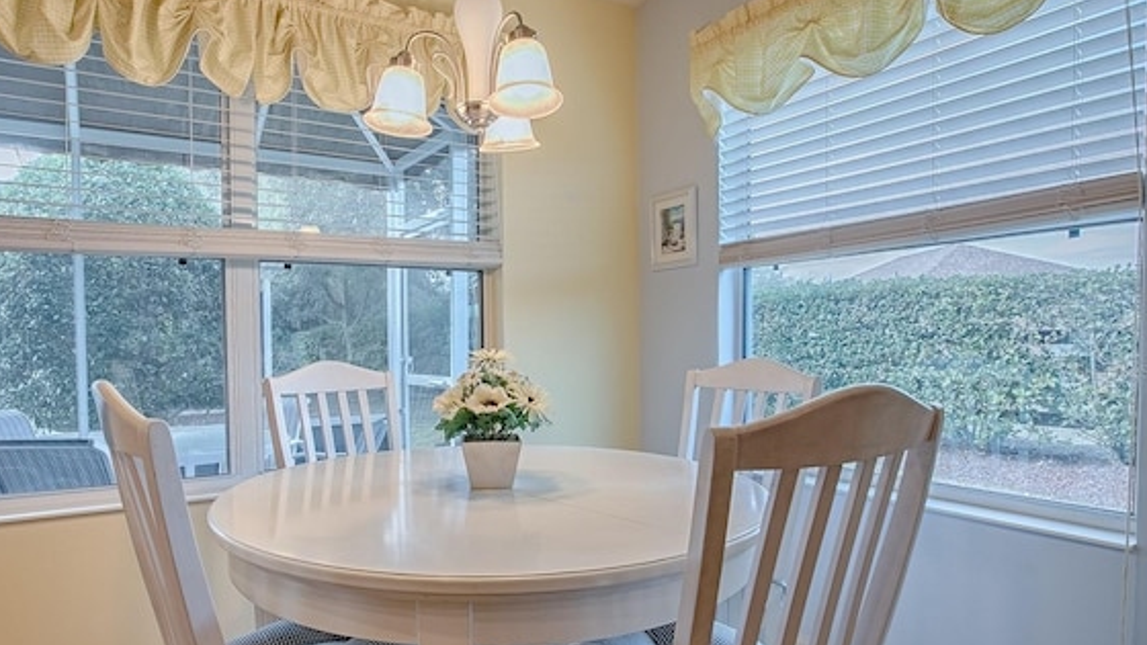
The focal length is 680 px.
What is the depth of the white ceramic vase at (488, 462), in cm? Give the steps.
Opposite edges: (460, 445), (522, 445)
Physical span ≈ 13.2 cm
Span in pixels = 522 − 460 = 62 px
Distance = focal length × physical span ÷ span in pixels = 680 × 13.2 ÷ 62 = 144.8 cm
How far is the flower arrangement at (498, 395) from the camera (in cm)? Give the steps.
Opposite edges: (432, 403), (546, 403)
Physical span ≈ 24.4 cm
Span in pixels = 546 − 432 = 114 px
Distance = focal length × physical span ÷ span in pixels = 680 × 24.4 ÷ 114 = 145.5 cm
